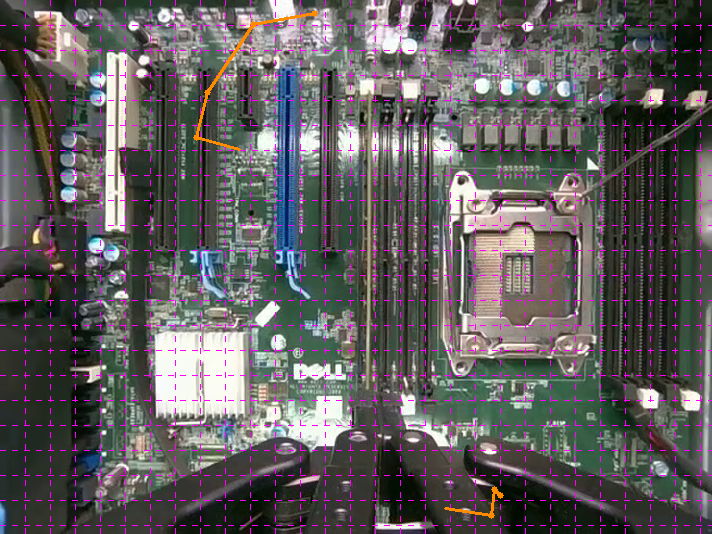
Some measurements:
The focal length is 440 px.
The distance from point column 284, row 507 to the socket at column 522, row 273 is 17 cm.
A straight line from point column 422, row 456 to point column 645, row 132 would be 21 cm long.
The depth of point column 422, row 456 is 10 cm.
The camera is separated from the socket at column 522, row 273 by 22 cm.
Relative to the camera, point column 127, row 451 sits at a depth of 22 cm.
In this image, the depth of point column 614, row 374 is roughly 22 cm.
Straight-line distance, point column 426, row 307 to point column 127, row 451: 17 cm.
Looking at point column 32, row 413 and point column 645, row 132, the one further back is point column 645, row 132.
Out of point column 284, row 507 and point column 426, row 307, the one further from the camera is point column 426, row 307.
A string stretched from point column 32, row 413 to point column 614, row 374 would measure 27 cm.
